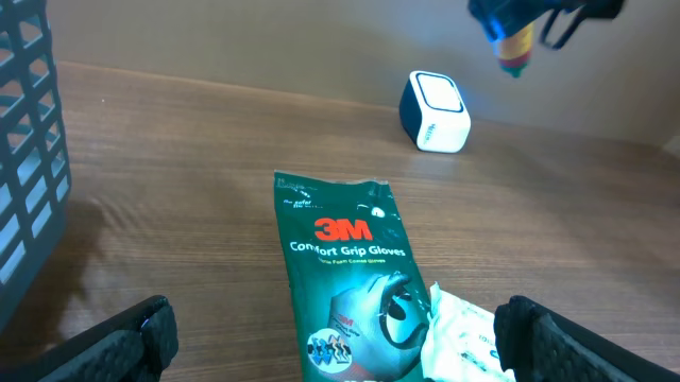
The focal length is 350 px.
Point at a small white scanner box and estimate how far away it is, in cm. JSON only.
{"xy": [432, 111], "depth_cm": 52.5}
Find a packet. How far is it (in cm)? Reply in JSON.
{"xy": [357, 287], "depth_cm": 28.7}
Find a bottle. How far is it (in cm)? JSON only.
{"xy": [513, 47], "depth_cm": 40.8}
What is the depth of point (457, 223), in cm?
42.3
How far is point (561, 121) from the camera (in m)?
0.769
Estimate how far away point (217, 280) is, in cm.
28.5
